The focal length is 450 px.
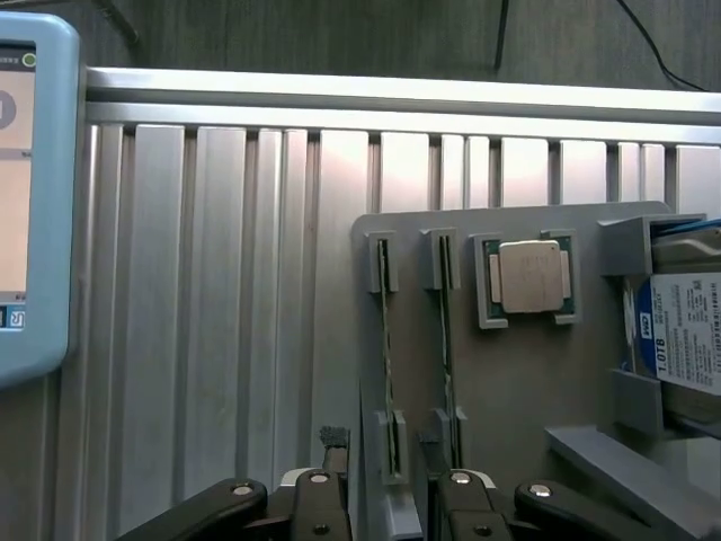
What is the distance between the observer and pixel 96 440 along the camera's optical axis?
27.6cm

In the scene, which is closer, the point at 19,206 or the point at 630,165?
the point at 19,206

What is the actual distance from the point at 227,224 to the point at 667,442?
1.036 feet

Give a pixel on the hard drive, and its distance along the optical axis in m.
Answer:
(690,339), 0.224 m

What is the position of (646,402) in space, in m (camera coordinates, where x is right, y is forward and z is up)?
(0.164, 0.252, -0.073)

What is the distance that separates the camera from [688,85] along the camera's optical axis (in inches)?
47.31

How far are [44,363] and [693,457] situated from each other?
406 millimetres

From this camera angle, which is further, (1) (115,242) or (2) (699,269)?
(1) (115,242)

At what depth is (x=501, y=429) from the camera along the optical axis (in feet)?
0.911

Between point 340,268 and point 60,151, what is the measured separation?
0.178 m

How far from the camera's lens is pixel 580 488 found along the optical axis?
0.277m

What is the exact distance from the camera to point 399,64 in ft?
3.812

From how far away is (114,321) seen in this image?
10.99 inches

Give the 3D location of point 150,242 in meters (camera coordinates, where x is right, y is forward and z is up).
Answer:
(-0.133, 0.282, 0.021)

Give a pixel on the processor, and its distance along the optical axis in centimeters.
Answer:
[530, 276], 26.8 centimeters

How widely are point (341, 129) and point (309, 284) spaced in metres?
0.104

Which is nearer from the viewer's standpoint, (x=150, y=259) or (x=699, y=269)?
(x=699, y=269)

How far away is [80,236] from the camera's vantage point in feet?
0.891

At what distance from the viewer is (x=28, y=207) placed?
9.93 inches

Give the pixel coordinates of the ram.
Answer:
(389, 339)
